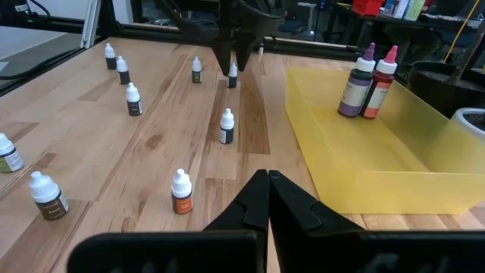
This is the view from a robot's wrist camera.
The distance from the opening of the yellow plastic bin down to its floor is 6.6 centimeters.
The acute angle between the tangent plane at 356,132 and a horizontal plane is 1°.
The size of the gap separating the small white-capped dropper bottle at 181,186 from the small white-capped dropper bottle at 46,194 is 9.4 centimeters.
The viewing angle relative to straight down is 55°.
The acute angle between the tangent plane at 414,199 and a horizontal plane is 89°.
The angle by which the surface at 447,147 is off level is 88°.
